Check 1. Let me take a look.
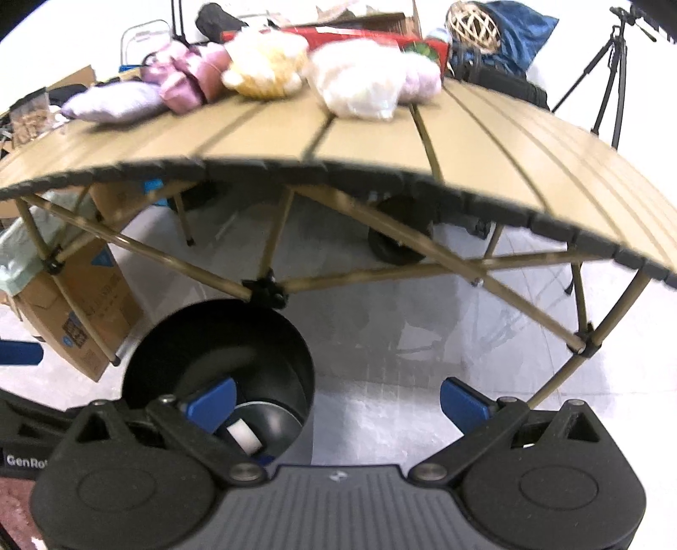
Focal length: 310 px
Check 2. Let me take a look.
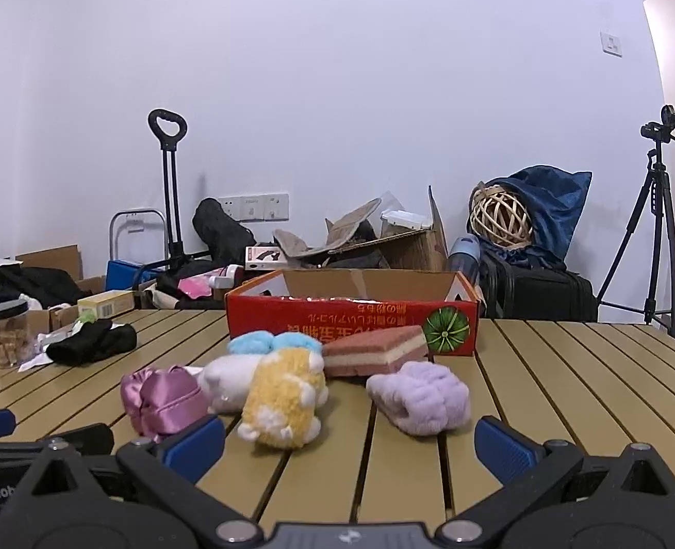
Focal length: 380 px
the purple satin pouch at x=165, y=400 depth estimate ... 254 millimeters
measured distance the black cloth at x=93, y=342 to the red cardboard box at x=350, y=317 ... 365 millimeters
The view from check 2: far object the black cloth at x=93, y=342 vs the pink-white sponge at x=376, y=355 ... the black cloth
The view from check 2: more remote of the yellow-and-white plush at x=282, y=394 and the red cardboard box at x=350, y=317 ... the red cardboard box
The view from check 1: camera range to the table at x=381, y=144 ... 148 millimeters
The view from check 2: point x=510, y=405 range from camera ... 328 millimeters
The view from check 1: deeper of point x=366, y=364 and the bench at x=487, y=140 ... point x=366, y=364
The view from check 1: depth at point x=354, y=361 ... 640 millimeters
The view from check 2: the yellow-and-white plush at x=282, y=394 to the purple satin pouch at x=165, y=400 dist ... 90 millimeters
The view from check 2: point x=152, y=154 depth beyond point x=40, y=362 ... 880 millimeters
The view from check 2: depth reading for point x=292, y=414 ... 261 millimeters
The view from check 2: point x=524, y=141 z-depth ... 1109 millimeters
